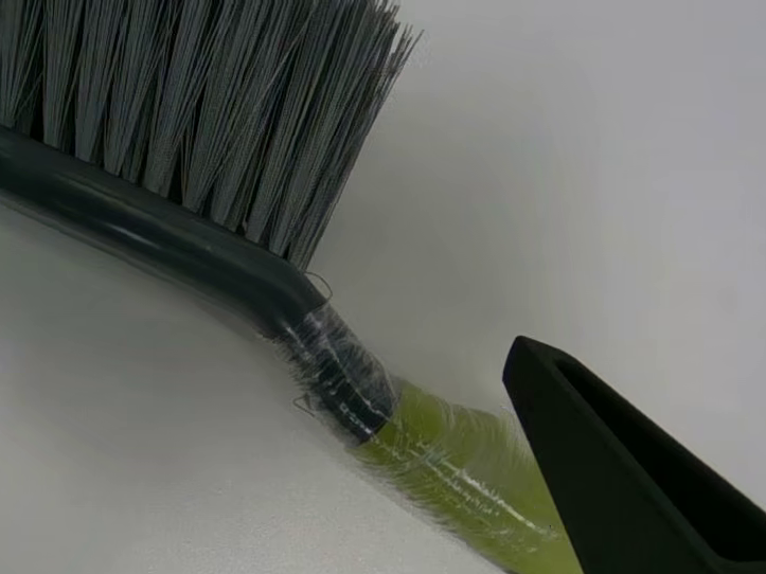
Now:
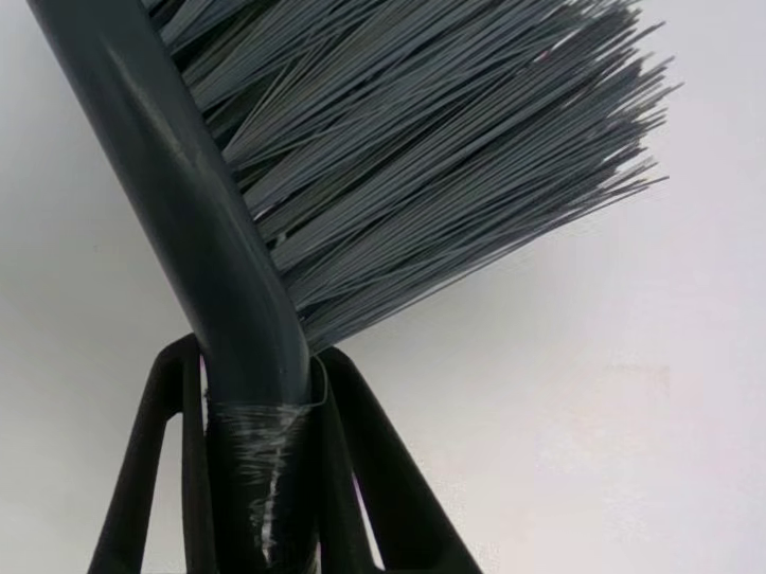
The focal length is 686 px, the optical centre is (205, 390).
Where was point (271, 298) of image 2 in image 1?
on the gripper
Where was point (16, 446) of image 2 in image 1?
out of view
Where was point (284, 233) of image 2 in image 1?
moved
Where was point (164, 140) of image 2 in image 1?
moved
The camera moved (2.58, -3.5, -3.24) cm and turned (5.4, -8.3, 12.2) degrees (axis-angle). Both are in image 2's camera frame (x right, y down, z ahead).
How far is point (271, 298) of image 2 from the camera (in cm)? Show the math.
In image 1: it moves with the camera, so can't triangulate
Depth by eye: about 10.7 cm
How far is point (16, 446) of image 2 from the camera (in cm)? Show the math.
In image 1: out of view, so can't triangulate
Depth by eye: about 22.4 cm
